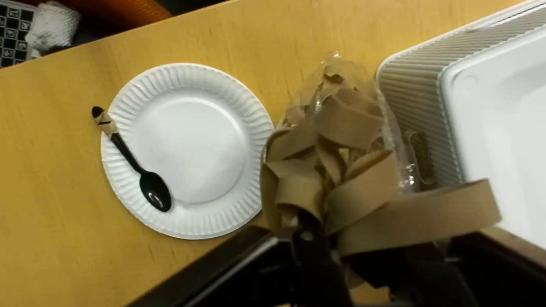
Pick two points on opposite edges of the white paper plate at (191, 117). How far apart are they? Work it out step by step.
Actual span ≈ 22.1 cm
Edges: (170, 235), (198, 65)
Span in the image = √((198 - 170)² + (235 - 65)²) = 172 px
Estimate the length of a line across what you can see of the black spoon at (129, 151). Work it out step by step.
Actual span ≈ 15.3 cm
Edges: (99, 106), (168, 210)
Span in the image = √((168 - 99)² + (210 - 106)²) = 125 px
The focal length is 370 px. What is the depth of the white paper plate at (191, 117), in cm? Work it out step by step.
Distance from the camera = focal length × actual span / span in the image = 370 × 22.1 / 172 = 47.5 cm
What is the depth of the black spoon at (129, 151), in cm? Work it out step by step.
Distance from the camera = focal length × actual span / span in the image = 370 × 15.3 / 125 = 45.3 cm
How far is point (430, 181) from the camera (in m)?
0.370
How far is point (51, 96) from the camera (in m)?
0.471
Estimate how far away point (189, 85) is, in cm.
44.6
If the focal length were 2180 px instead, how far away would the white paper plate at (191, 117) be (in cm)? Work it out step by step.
Distance from the camera = focal length × actual span / span in the image = 2180 × 22.1 / 172 = 280.1 cm
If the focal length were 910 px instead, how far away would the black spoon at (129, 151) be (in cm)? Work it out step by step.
Distance from the camera = focal length × actual span / span in the image = 910 × 15.3 / 125 = 111.4 cm
